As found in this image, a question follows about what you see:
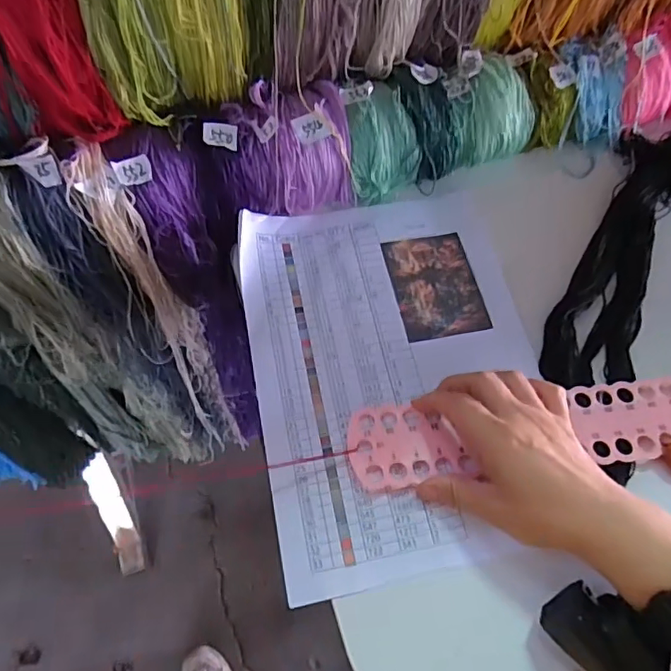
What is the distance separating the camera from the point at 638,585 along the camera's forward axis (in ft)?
0.92

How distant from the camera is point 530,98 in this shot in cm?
47.2

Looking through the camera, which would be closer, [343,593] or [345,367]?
[343,593]

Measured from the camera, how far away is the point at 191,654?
1.10 m

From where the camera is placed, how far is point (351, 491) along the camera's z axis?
361 millimetres

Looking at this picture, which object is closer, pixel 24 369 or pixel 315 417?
pixel 315 417

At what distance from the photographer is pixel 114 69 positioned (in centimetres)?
37.1

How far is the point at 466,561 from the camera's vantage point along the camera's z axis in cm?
34.5

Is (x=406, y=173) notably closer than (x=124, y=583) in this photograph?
Yes

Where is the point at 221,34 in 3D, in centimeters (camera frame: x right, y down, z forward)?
(-7.9, -21.0, 37.7)

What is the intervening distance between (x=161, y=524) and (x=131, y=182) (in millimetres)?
1009

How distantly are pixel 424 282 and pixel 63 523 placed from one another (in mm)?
1115

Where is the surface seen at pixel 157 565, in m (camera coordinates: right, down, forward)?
(-0.390, 0.503, 1.183)

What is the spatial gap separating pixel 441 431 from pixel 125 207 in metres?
0.28

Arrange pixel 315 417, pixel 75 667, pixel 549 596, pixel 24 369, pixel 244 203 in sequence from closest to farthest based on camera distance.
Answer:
pixel 549 596, pixel 315 417, pixel 244 203, pixel 24 369, pixel 75 667

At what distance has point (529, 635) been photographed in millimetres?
324

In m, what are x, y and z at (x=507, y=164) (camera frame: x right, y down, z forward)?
(0.159, -0.157, 0.500)

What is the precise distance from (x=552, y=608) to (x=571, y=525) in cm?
5.7

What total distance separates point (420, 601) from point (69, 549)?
1.09 metres

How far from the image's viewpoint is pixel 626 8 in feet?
1.57

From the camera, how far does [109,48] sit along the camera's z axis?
1.180 feet

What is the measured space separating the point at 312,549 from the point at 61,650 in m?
1.07

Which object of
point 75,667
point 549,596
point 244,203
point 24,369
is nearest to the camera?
point 549,596
